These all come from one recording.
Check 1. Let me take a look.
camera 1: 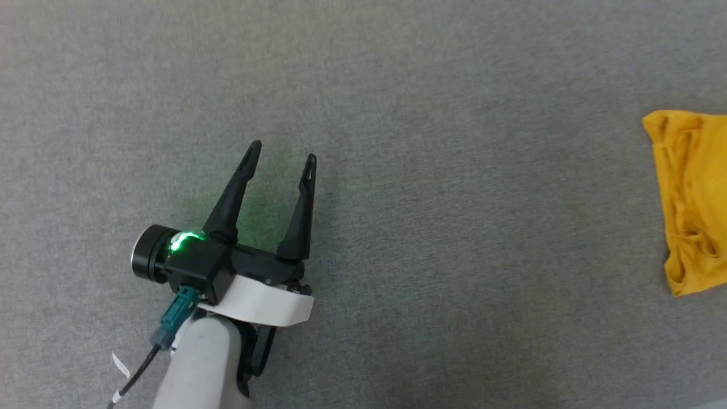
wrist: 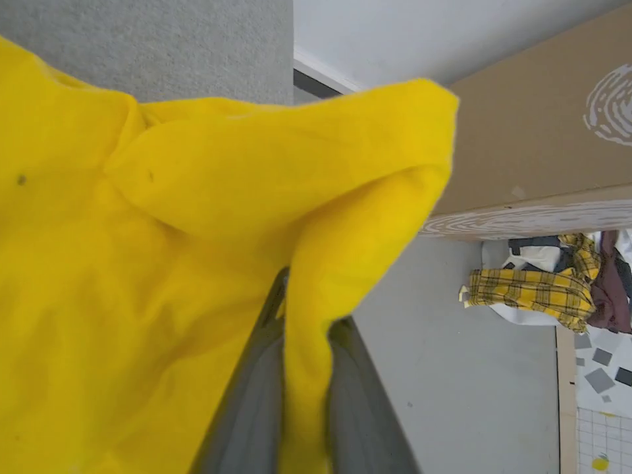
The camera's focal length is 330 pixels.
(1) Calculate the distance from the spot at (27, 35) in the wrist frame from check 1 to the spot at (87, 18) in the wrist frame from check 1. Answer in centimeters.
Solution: That's roughly 2.9 cm.
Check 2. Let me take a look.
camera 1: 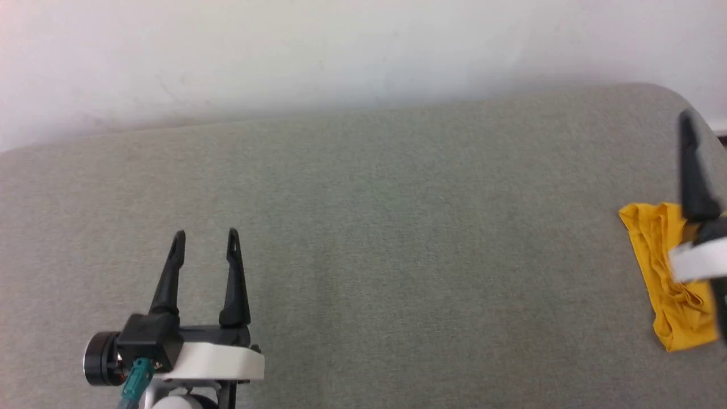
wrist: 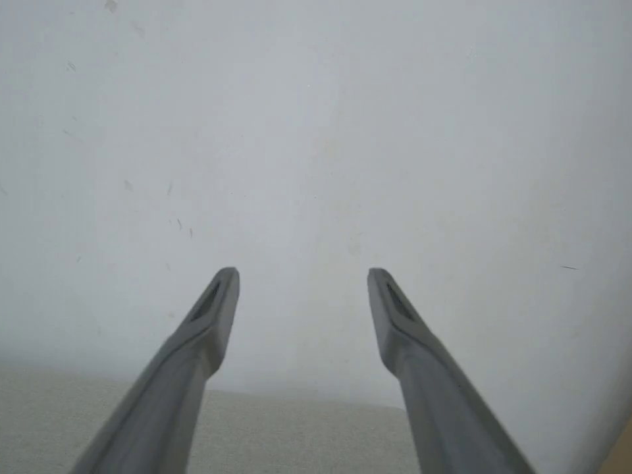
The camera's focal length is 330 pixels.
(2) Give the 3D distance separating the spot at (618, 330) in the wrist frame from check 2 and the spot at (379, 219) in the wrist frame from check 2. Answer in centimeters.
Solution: Best guess: 48.9 cm.
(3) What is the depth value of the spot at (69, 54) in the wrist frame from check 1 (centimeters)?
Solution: The camera is 13.8 cm from the spot at (69, 54) in the wrist frame from check 1.
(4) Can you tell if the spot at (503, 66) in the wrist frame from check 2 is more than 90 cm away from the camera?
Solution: no
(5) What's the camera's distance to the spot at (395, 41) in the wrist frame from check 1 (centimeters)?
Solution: Somewhere near 54.8 cm.
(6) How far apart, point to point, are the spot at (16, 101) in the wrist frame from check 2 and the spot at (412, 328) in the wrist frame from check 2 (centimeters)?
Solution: Roughly 60.2 cm.
